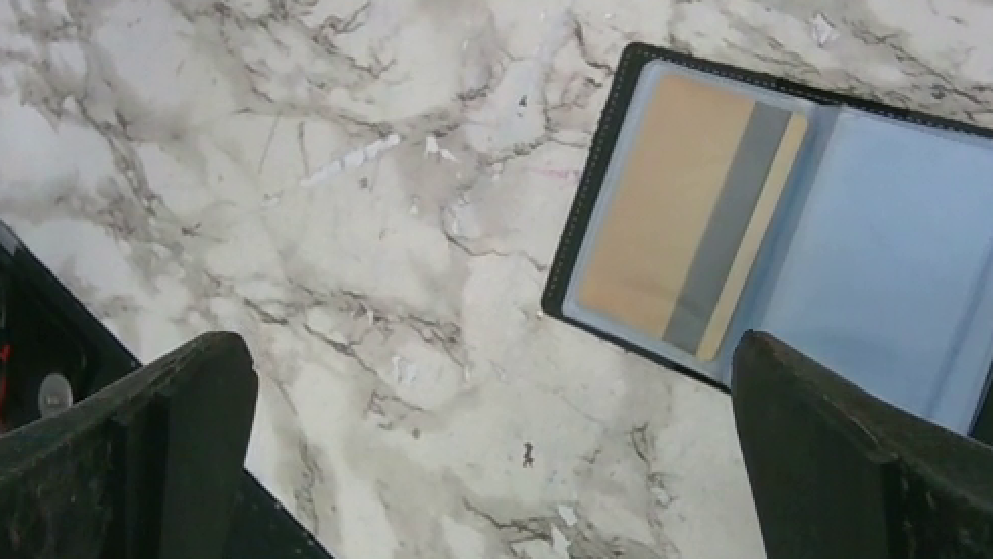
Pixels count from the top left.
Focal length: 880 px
> Should the gold VIP credit card be slid right or left to be centred horizontally, assuming the camera doesn't move?
left
> In this image, should the gripper shift left or right to narrow the gap between itself and the card holder seen at column 802, row 212?
right
